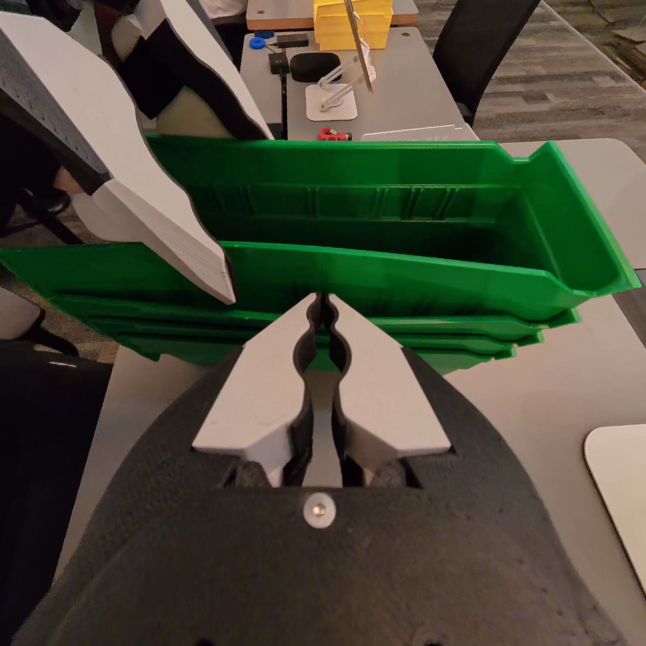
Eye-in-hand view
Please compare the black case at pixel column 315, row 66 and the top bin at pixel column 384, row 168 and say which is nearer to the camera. top bin
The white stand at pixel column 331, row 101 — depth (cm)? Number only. 88.3
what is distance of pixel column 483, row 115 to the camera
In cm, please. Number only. 210.2
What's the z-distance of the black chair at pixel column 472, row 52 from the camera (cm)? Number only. 105.1
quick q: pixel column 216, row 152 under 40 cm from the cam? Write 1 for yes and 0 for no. 1
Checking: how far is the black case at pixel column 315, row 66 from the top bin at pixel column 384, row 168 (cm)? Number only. 115.6
